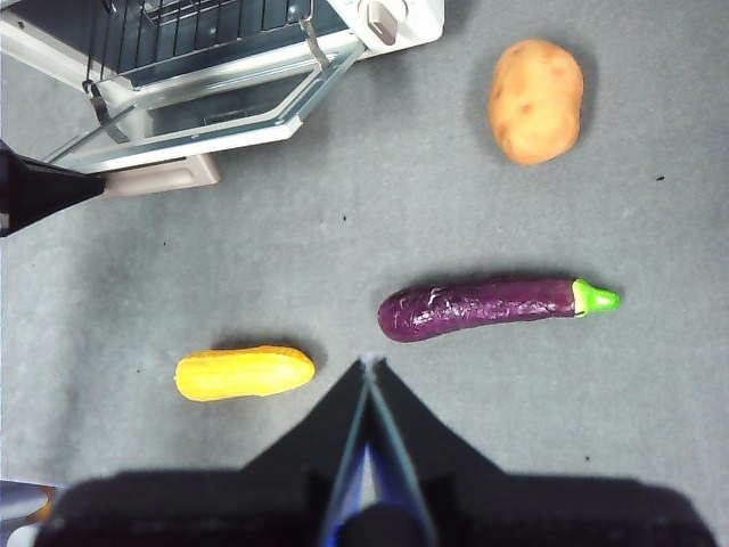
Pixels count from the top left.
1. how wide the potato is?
6.2 cm
